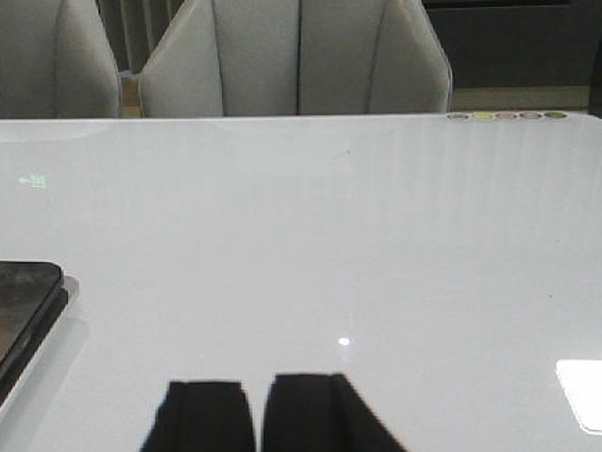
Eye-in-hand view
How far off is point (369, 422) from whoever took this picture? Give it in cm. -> 9.7 cm.
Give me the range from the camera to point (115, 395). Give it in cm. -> 38.7 cm.
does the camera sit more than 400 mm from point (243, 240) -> Yes.
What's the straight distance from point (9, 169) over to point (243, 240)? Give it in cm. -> 32.1 cm.
